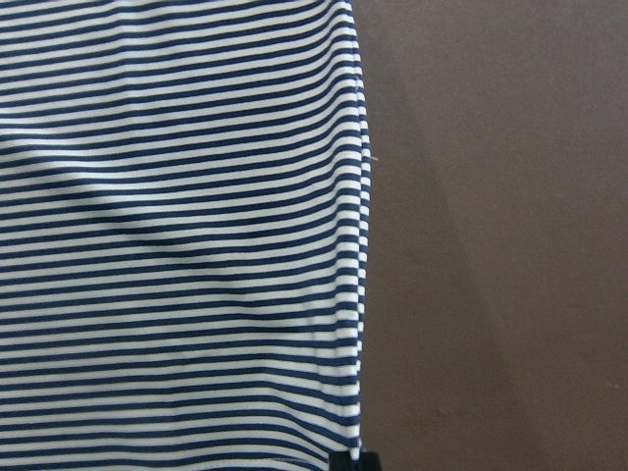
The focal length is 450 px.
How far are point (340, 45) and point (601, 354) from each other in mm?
188

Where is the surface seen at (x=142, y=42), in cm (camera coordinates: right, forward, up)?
(-8.7, 23.0, 9.7)

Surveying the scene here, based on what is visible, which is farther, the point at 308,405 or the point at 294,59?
the point at 294,59

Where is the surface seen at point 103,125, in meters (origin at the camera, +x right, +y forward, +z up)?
(-0.106, 0.227, 0.055)

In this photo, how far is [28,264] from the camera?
8.58 inches

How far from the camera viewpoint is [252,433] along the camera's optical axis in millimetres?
195

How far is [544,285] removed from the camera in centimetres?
20.9

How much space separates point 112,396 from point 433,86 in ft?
0.68

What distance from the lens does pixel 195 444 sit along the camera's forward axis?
0.20 metres

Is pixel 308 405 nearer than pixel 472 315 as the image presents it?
Yes

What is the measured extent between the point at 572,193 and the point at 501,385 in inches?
3.71

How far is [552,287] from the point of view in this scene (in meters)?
0.21

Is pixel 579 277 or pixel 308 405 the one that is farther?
pixel 579 277

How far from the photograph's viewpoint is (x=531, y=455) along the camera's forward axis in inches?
8.10

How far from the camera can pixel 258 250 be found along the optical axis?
0.21 m

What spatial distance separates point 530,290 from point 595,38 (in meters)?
0.12

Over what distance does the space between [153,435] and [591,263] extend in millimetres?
213

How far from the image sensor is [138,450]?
0.20m

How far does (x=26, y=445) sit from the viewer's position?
207 mm

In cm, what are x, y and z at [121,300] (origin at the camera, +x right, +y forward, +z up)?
(-9.1, 21.2, -3.1)

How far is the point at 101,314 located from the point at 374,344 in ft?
0.42
